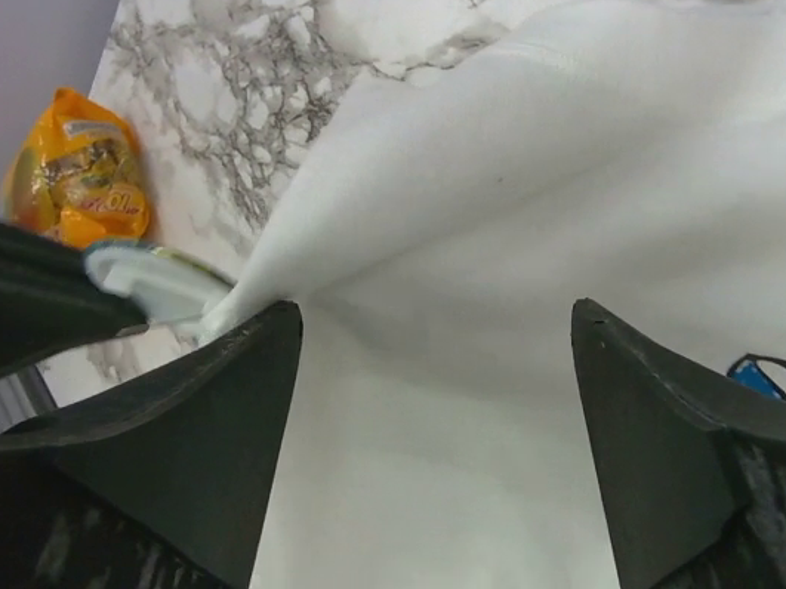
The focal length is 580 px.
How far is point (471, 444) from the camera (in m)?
0.283
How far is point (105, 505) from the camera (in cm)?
6.8
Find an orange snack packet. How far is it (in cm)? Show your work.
Location: (73, 187)
Endpoints: (24, 147), (150, 209)
Size in the image = √((150 − 24)² + (209 − 147)²) = 140 px
True size ≈ 11.9 cm
Distance = focal length × true size / size in the image = 580 × 11.9 / 140 = 49.3 cm
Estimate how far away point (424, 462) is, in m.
0.293
